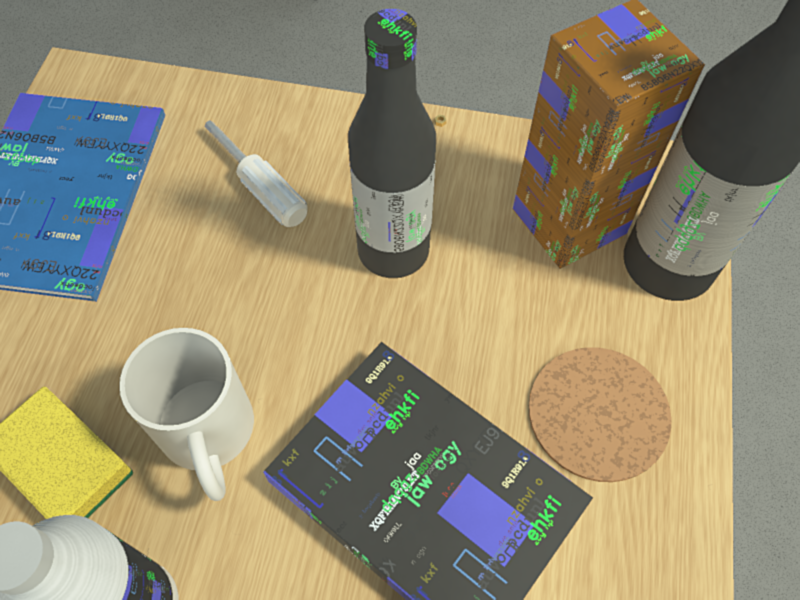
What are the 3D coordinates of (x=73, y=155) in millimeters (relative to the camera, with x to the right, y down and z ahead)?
(-285, -126, 674)

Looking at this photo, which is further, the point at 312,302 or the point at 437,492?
the point at 312,302

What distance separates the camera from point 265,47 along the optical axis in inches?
67.49

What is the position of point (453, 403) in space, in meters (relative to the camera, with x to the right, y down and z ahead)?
(0.038, 0.073, 0.548)

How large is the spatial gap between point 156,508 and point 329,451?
0.419ft

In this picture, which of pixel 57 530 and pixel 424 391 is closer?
pixel 57 530

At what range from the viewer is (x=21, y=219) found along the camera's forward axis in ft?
2.106

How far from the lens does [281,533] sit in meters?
0.529

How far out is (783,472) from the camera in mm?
1255

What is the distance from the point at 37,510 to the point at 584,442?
0.387 meters

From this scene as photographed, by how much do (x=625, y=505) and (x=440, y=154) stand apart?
33.3 cm

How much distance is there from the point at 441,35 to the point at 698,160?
1.344m

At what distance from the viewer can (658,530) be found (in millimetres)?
530

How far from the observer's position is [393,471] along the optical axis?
524 millimetres

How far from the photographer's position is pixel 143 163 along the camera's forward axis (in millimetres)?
673

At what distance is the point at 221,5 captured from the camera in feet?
5.836

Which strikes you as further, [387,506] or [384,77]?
[387,506]
